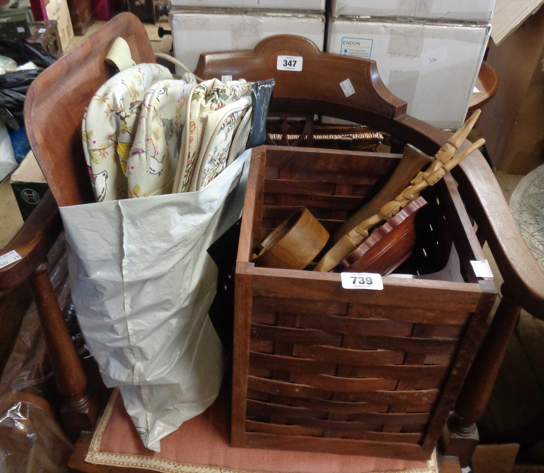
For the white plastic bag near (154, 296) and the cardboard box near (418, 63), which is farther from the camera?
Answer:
the cardboard box
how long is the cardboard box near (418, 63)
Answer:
0.32 metres
